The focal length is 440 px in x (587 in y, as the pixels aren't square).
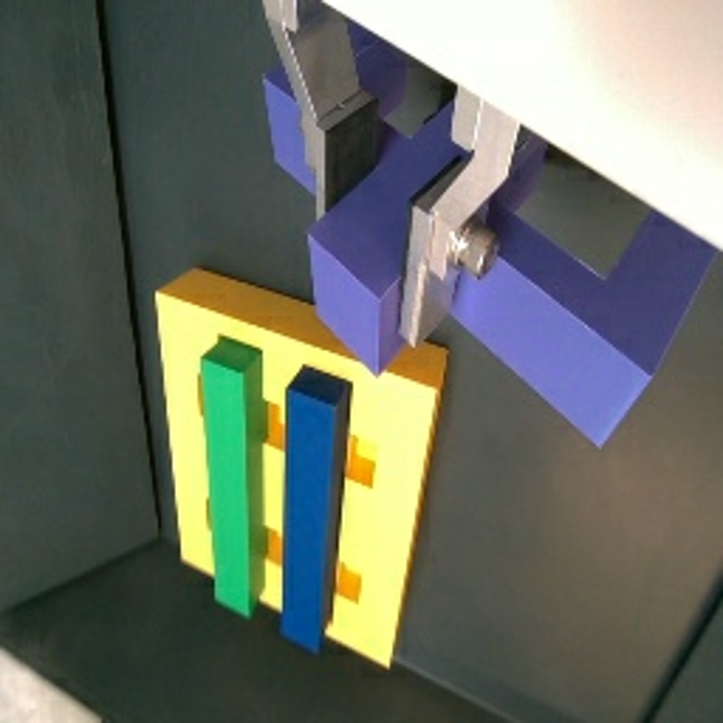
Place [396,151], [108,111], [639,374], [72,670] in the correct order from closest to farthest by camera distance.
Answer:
[639,374] → [396,151] → [108,111] → [72,670]

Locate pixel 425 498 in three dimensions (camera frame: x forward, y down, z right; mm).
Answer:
(399, 91, 65)

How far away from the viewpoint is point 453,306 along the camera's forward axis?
169 millimetres

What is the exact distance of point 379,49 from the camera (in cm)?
21.0

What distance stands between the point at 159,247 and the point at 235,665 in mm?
338

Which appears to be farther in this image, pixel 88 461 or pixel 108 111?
pixel 88 461

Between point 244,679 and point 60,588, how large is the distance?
0.774ft

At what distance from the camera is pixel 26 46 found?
32.8cm

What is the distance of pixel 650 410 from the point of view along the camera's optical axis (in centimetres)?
30.8

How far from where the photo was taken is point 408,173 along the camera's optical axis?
0.164 m

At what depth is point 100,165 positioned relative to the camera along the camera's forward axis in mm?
379

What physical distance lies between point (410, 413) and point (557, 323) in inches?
6.99

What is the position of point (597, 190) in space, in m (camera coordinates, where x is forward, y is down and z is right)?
(0.276, -0.082, 0.154)

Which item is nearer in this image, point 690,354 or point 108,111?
point 690,354

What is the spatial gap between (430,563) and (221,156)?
33.1 cm

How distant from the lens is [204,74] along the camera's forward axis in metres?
0.338

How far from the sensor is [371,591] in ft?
1.263
